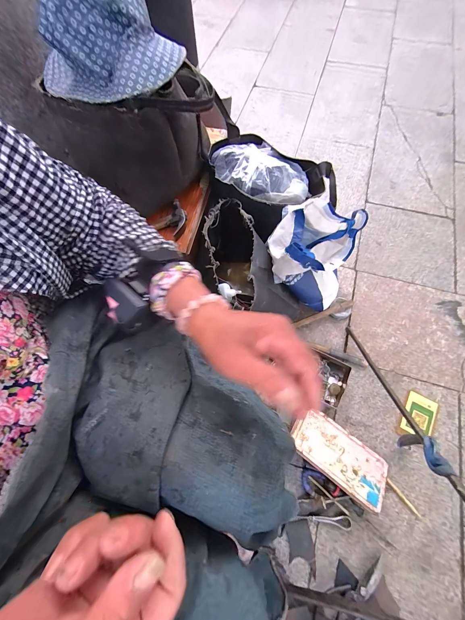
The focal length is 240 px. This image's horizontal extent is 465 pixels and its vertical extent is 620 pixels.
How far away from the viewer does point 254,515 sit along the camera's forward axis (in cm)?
22.1

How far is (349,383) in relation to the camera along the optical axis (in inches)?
25.01

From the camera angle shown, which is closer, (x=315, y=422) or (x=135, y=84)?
(x=135, y=84)

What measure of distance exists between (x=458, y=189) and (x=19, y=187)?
1132 mm

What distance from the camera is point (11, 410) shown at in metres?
0.218

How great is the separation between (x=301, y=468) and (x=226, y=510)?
43.6 centimetres

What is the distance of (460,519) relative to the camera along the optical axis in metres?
0.515

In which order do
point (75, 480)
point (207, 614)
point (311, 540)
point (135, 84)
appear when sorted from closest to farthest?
point (207, 614) → point (75, 480) → point (135, 84) → point (311, 540)

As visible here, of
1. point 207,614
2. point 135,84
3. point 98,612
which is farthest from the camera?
point 135,84

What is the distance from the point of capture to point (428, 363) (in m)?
0.638

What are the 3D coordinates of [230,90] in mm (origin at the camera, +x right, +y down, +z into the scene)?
(-11, -1096, 1223)

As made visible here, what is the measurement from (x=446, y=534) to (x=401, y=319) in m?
0.475

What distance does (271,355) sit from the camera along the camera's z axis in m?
0.191

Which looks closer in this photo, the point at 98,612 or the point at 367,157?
the point at 98,612

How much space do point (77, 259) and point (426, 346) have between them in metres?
0.805

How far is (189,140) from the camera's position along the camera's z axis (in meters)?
0.539

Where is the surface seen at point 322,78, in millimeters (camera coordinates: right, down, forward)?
(450, -1154, 1223)

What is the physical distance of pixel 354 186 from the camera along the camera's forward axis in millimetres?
860

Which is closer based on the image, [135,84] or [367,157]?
[135,84]

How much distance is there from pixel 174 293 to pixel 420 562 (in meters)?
0.736

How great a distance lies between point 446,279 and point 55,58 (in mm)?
1031

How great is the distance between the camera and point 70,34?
0.388m

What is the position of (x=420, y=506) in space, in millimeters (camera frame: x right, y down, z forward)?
(408, 425, 530)
